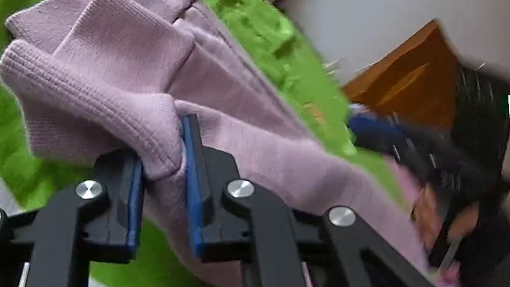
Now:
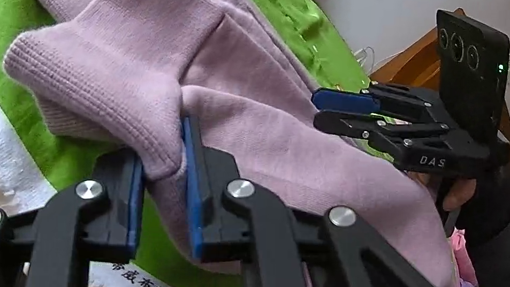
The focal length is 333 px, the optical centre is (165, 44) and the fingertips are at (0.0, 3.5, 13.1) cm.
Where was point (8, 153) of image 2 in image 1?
out of view
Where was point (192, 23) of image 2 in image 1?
[164, 57]
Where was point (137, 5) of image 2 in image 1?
[108, 41]
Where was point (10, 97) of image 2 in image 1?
out of view
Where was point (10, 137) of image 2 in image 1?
out of view
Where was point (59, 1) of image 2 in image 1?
[30, 33]
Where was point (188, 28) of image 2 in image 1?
[159, 61]
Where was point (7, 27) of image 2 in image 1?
out of view
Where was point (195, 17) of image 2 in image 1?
[166, 51]
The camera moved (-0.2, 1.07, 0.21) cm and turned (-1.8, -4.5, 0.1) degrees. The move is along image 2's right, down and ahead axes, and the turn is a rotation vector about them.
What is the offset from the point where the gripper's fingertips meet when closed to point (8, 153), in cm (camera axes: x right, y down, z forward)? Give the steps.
Same point in image 1: out of view, so can't triangulate
Depth by eye ≈ 11.7 cm
Right of the camera ≈ -6.2 cm
Down from the camera ≈ 4.4 cm
From the fingertips = (right, down, depth) - fingertips = (-6.2, 4.4, 11.7) - (0.0, 3.5, 13.1) = (-6.2, 0.9, -1.4) cm
Between the fingers? no
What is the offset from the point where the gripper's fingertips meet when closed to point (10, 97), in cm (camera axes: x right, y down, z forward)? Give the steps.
Same point in image 1: out of view, so can't triangulate
Depth by eye ≈ 12.9 cm
Right of the camera ≈ -6.6 cm
Down from the camera ≈ 2.2 cm
From the fingertips = (right, down, depth) - fingertips = (-6.6, 2.2, 12.9) - (0.0, 3.5, 13.1) = (-6.6, -1.3, -0.2) cm
Between the fingers? no
